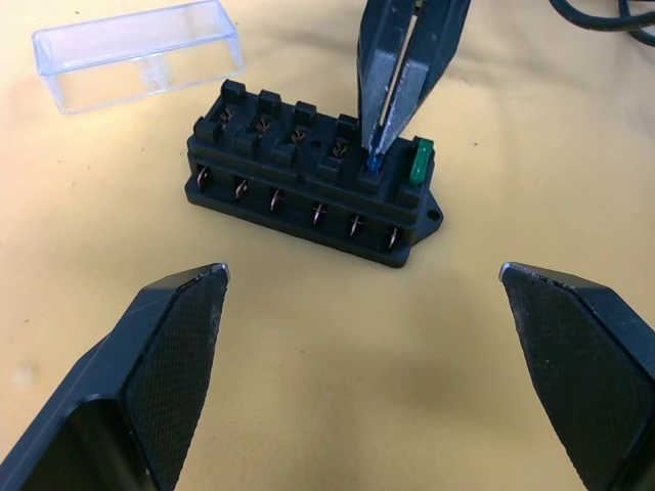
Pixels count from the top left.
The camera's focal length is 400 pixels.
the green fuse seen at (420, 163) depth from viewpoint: 0.135 metres.
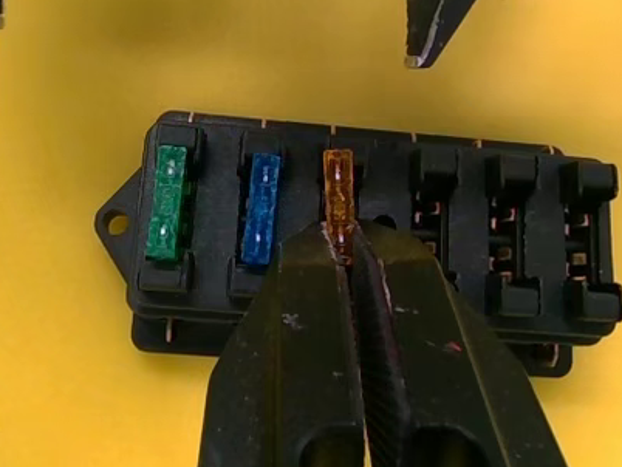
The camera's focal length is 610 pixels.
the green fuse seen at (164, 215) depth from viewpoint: 0.112 metres.
